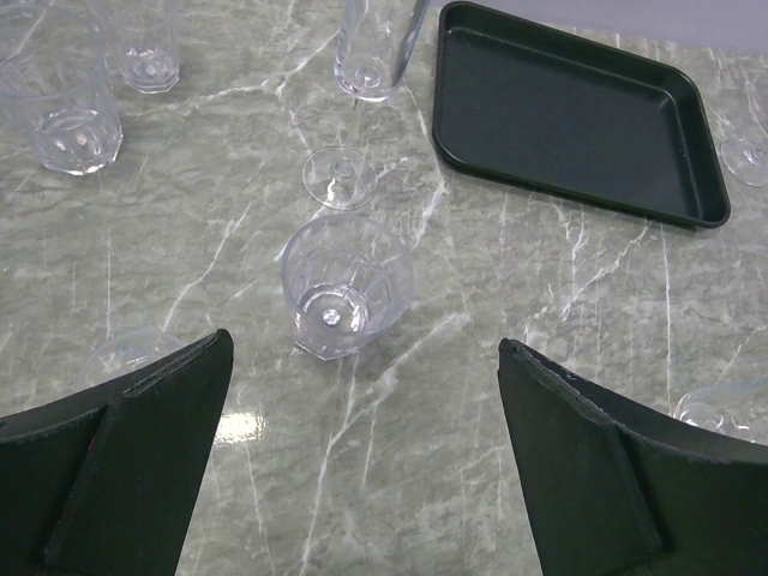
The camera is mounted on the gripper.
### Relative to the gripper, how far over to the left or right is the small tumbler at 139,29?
22.1 cm to the left

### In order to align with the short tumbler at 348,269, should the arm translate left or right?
left

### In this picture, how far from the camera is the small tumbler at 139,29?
about 42.4 cm

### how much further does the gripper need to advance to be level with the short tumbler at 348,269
about 17.9 cm

